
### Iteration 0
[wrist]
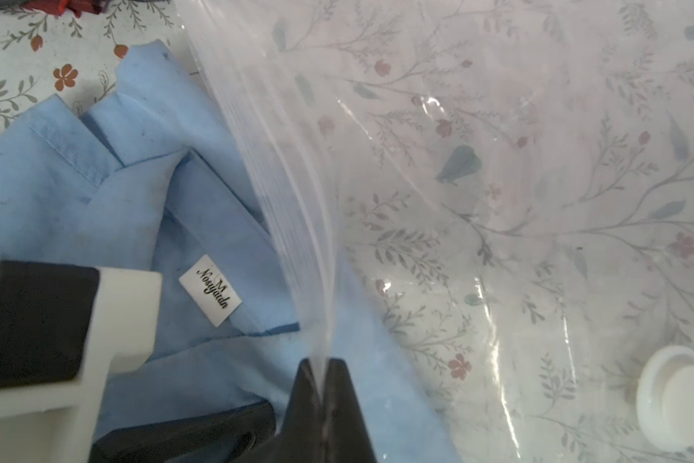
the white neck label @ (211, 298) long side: 3.0 cm
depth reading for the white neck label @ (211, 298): 17.1 cm

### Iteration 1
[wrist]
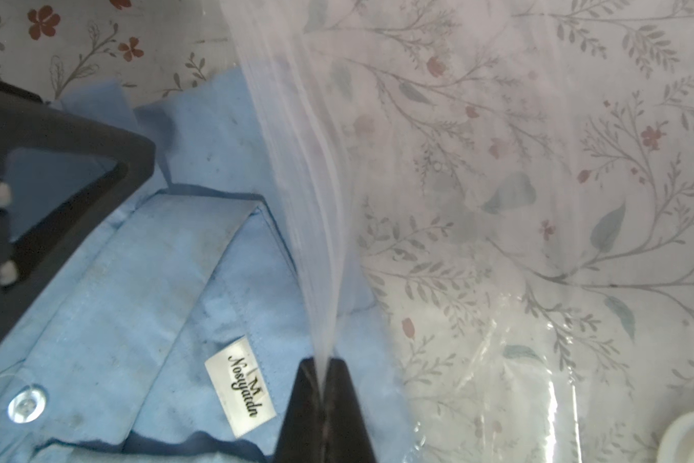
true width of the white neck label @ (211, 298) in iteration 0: 1.8 cm
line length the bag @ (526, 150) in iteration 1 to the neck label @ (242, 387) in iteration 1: 19.0 cm
